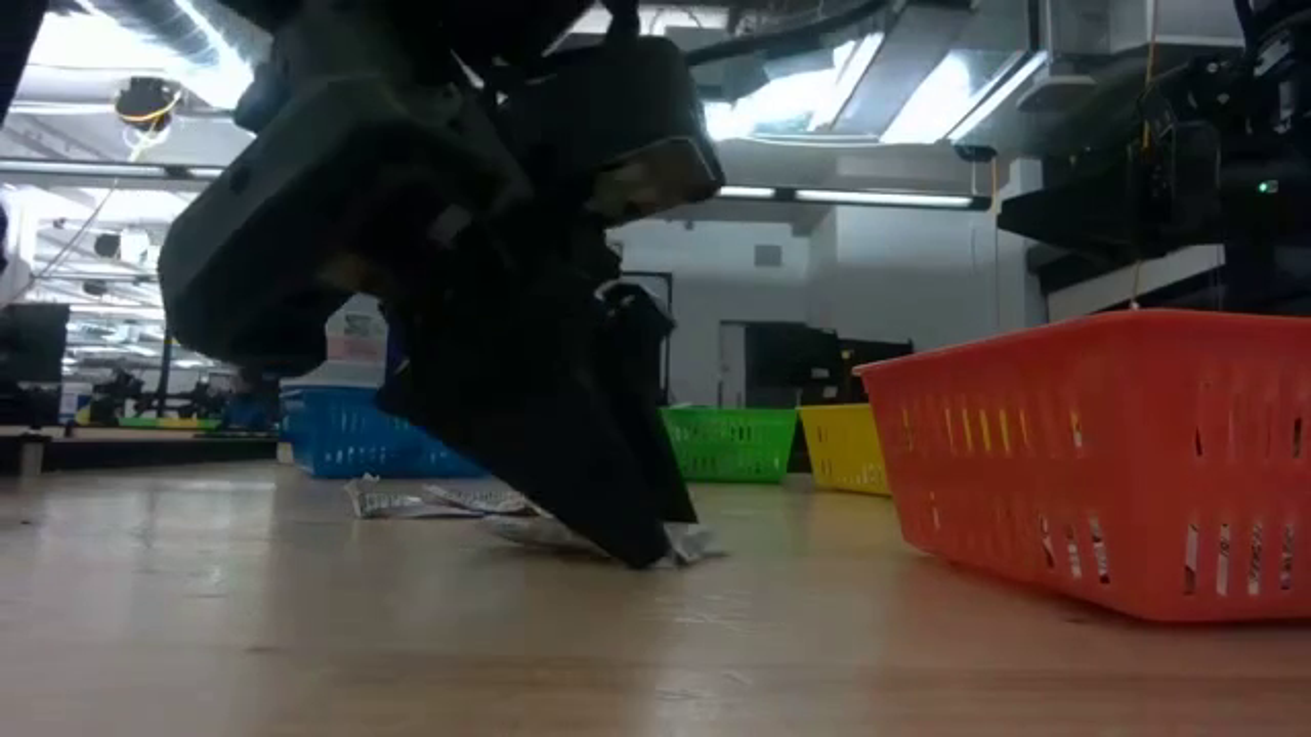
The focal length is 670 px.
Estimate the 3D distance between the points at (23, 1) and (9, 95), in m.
0.051
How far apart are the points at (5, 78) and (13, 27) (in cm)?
2.8
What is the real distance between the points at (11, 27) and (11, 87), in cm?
3.1
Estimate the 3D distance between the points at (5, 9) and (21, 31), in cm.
1.2
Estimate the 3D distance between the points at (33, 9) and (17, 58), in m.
0.028
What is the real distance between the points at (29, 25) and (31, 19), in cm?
0.4
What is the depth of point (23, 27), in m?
0.366
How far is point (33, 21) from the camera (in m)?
0.368
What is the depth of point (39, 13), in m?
0.369
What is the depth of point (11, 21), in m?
0.361
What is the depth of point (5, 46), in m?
0.363
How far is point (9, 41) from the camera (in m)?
0.363
